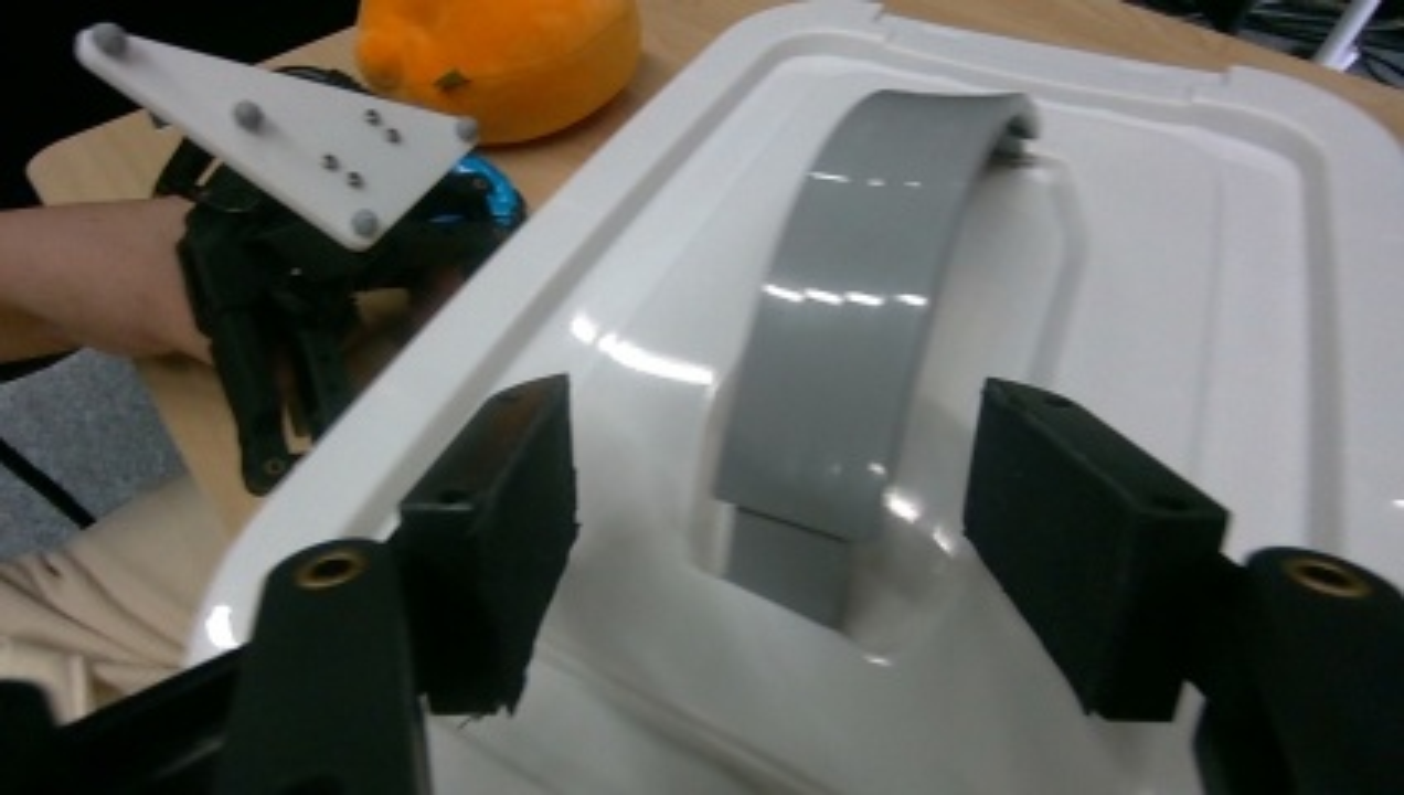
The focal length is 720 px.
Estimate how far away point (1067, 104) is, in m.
0.190
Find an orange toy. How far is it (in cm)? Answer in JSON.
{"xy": [504, 61], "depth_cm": 34.3}
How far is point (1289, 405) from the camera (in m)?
0.133
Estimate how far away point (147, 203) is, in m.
0.234
